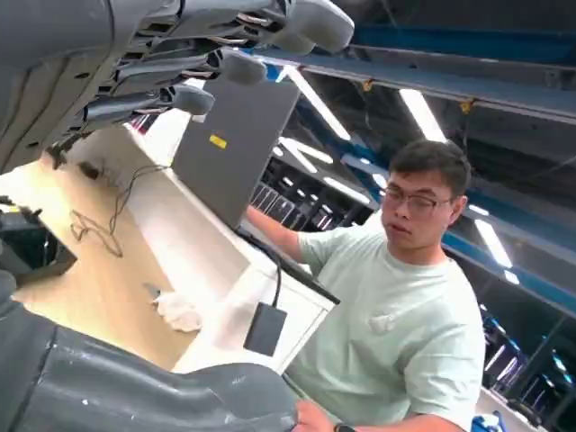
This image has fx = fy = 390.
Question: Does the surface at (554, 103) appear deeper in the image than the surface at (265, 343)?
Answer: yes

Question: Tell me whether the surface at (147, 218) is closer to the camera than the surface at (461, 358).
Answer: no

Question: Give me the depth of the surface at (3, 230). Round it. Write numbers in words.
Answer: fifty-four centimetres

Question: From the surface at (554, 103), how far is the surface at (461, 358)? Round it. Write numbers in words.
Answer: two hundred fifteen centimetres

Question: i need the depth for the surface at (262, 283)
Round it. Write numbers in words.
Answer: fifty-eight centimetres

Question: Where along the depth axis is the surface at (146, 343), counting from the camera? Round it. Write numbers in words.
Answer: sixty-five centimetres

